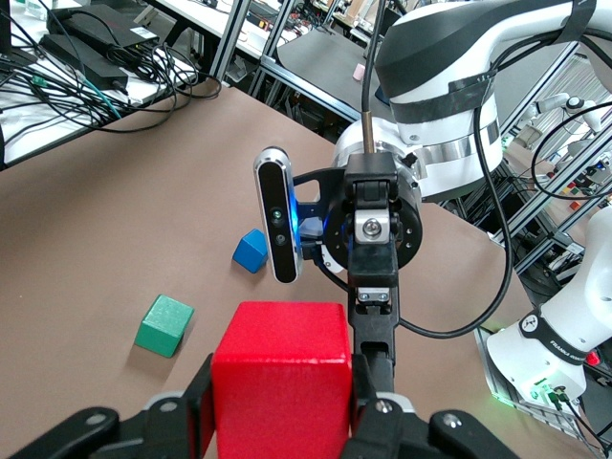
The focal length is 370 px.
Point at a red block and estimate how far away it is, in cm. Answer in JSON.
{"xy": [281, 359], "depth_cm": 13.2}
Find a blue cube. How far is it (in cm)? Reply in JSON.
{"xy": [250, 255], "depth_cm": 65.8}
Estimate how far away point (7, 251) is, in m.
0.493
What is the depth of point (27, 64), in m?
0.820
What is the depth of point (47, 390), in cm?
39.7
